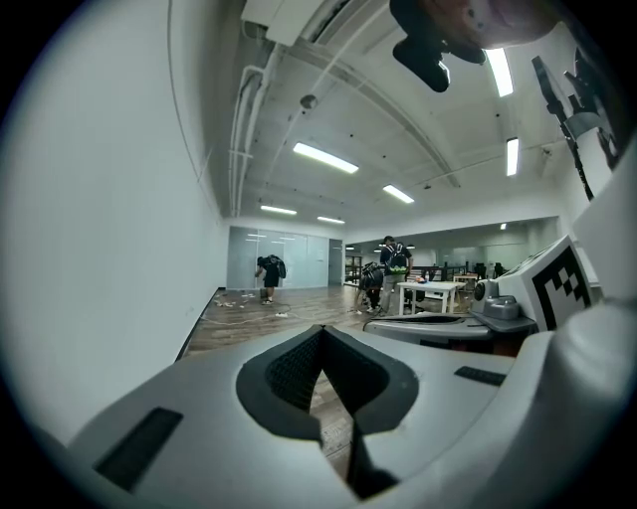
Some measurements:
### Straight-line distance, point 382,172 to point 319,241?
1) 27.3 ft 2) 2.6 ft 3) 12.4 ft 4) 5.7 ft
3

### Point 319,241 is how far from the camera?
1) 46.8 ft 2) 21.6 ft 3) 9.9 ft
2

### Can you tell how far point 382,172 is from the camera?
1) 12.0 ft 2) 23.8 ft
1

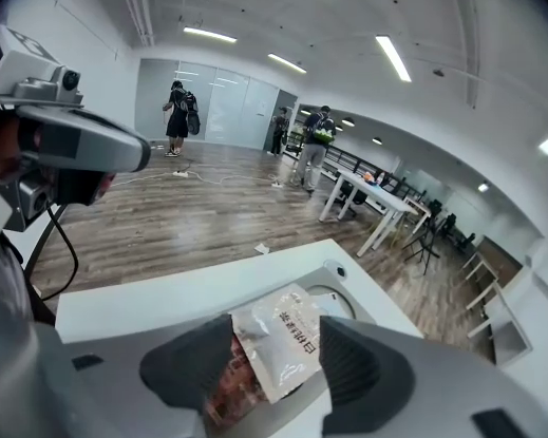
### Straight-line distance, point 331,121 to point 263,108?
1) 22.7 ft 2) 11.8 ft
2

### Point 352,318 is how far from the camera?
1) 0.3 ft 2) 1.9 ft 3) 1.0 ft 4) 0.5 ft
4

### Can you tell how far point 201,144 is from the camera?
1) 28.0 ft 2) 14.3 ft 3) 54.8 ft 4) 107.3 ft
2

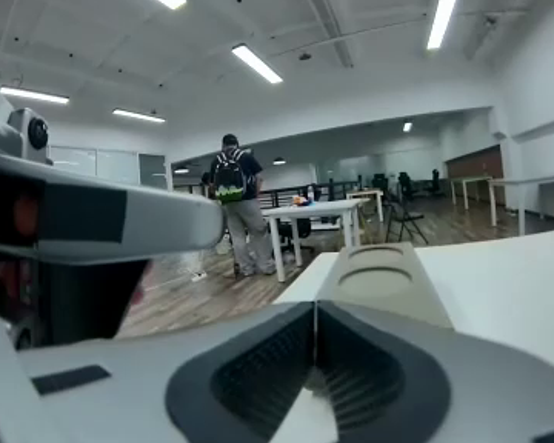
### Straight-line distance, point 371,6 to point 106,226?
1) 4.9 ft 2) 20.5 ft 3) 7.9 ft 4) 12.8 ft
4

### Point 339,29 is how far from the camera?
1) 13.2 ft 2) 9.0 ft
2

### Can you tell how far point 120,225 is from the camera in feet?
0.3 ft

